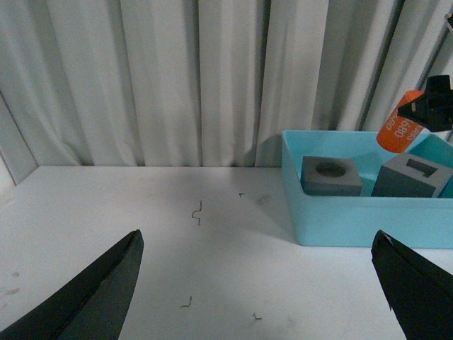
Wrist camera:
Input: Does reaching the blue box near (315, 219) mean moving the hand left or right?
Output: For the blue box near (315, 219), it's right.
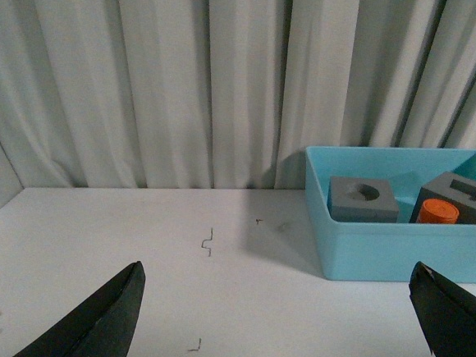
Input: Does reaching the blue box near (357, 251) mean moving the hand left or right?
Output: For the blue box near (357, 251), it's right.
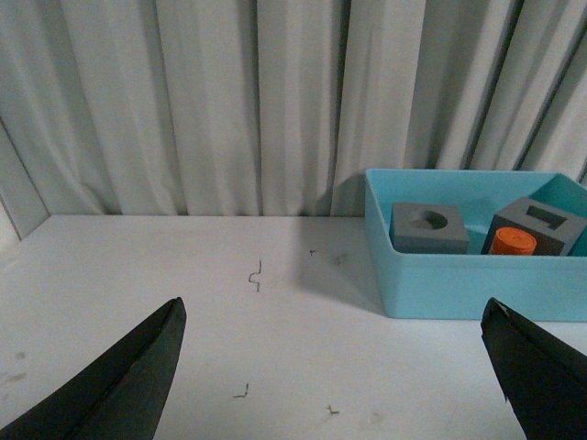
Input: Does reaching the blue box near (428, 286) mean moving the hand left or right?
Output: For the blue box near (428, 286), it's right.
